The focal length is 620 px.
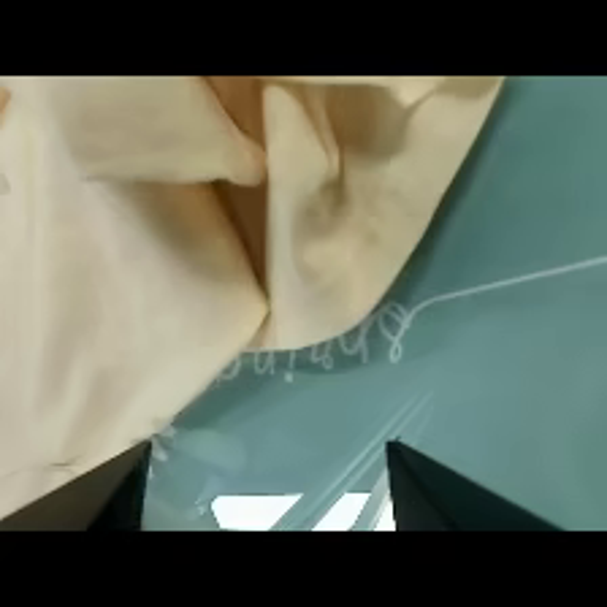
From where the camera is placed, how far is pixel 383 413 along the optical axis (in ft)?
0.78

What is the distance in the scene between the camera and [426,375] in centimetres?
22.1

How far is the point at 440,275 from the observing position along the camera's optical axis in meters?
0.20

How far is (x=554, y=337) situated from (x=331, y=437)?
99 millimetres

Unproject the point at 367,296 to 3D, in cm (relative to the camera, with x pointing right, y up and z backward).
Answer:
(3.6, 1.4, -21.4)

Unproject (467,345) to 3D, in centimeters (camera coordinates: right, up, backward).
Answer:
(6.8, -0.3, -20.7)

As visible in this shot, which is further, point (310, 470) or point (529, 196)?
point (310, 470)

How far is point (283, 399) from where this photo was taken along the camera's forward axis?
0.27 m

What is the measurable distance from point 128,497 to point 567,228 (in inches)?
5.67

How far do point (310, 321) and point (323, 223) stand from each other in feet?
0.12

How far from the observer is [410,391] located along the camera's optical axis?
0.23 m

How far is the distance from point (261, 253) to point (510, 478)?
0.387 feet

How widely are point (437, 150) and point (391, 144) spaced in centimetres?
1.5

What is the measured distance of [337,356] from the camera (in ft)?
0.78

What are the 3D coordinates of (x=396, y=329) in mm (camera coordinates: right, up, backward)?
(47, 3, -220)

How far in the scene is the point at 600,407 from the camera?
19.0 cm

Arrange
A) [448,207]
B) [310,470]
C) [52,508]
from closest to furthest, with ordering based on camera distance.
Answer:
[52,508] < [448,207] < [310,470]

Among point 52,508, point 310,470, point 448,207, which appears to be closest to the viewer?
point 52,508

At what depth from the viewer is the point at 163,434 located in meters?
0.32

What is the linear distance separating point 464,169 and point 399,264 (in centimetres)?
3.6

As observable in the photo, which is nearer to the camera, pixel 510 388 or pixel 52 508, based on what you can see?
pixel 52 508

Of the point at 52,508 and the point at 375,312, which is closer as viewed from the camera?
the point at 52,508

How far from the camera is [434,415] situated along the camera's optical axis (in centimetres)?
22.5
